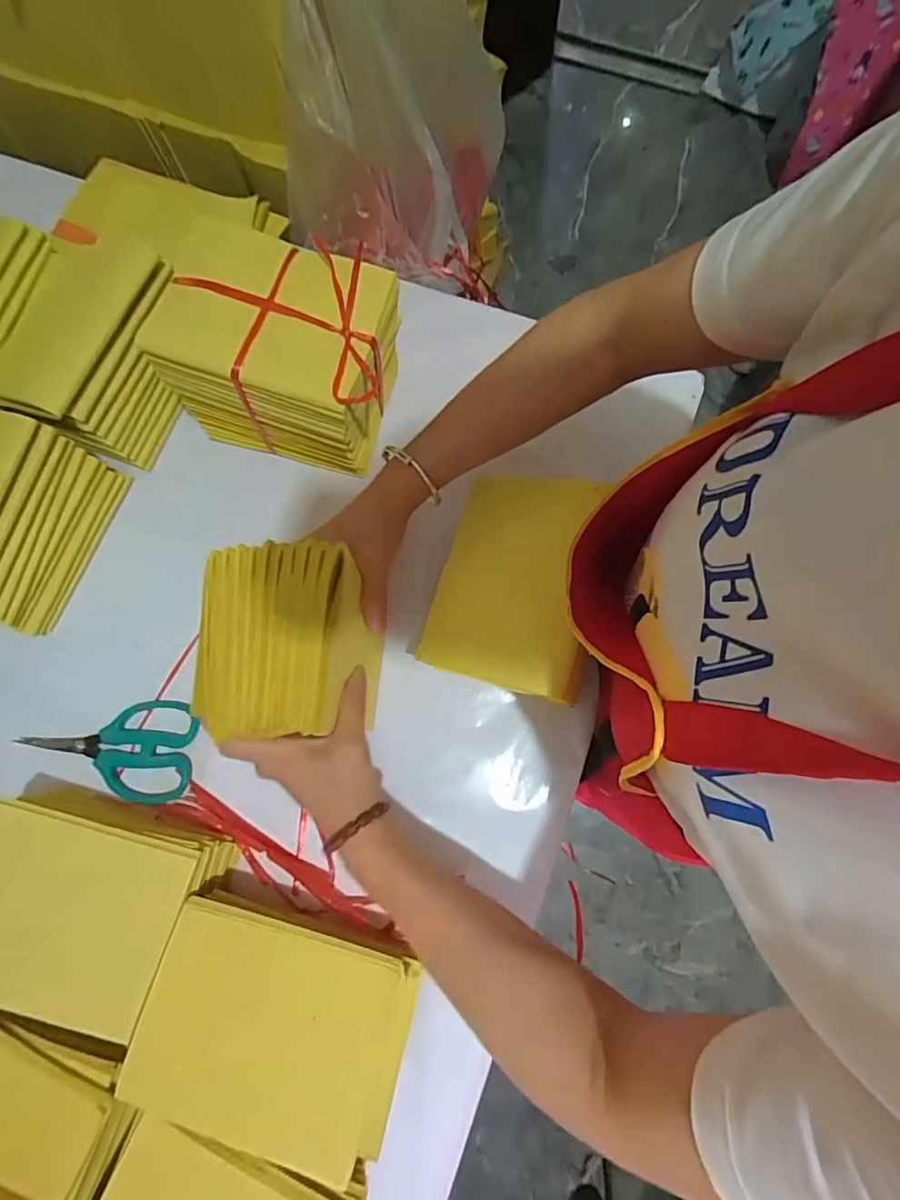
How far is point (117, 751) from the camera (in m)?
0.45
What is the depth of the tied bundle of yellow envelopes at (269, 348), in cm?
44.4
